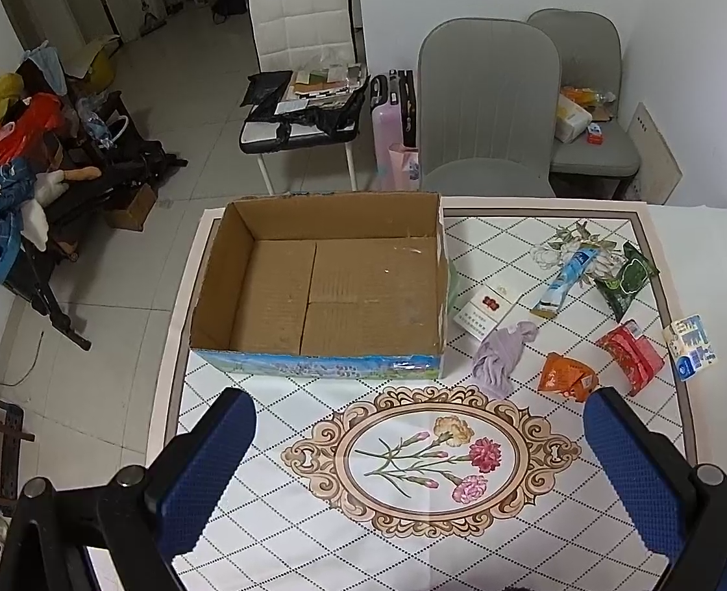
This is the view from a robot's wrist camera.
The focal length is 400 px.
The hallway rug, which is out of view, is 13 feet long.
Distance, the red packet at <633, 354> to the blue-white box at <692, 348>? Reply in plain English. Looks like 11.1 cm.
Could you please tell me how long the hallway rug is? The hallway rug is 13 feet long.
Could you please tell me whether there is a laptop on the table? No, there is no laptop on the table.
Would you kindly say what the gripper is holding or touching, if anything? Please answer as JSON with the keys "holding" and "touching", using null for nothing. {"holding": null, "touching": null}
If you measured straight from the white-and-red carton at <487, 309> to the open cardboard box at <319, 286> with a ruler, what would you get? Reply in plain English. They're about 27.4 cm apart.
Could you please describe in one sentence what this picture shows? An open, empty cardboard box sits on a table with a patterned, flower-decorated cover, beside a lilac cloth and several small packets and boxes, with two dark gripper arms in the foreground and chairs behind.
